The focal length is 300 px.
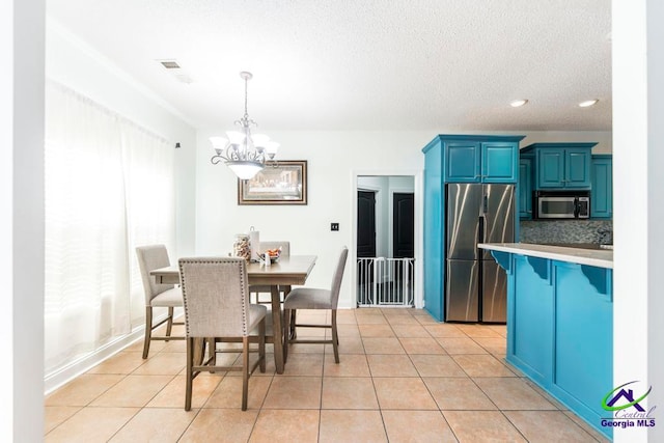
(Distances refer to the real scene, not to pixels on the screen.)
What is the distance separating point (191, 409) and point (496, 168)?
12.5 ft

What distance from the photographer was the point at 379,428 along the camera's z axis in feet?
5.63

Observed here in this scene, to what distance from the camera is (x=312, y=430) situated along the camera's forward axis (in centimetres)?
170

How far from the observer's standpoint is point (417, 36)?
2.12 meters

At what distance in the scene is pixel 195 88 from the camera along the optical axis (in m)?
2.98

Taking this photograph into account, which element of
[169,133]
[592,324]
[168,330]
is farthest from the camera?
[169,133]

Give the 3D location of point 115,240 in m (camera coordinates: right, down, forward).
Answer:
(-1.91, 0.16, 2.66)

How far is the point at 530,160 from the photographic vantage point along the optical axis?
13.1ft

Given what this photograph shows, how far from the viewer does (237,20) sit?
195 cm

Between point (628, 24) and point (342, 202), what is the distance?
3.44 meters

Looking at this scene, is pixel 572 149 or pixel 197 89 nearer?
pixel 197 89

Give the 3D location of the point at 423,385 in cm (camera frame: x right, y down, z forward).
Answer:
(67, 119, 219)

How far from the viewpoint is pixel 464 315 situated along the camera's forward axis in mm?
3641

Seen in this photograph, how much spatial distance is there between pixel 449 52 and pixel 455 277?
96.7 inches

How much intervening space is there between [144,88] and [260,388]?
2.96m

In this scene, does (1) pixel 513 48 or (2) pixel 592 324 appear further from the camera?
(1) pixel 513 48

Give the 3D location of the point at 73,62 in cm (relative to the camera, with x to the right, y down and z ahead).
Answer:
(-193, -118, 225)

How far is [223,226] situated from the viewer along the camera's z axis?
4270 mm

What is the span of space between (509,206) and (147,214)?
4.05 metres

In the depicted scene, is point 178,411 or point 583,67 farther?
point 583,67

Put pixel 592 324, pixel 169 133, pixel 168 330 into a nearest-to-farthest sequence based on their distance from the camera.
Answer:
1. pixel 592 324
2. pixel 168 330
3. pixel 169 133

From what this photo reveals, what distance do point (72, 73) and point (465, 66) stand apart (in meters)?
3.07

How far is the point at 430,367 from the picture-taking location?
8.11 feet
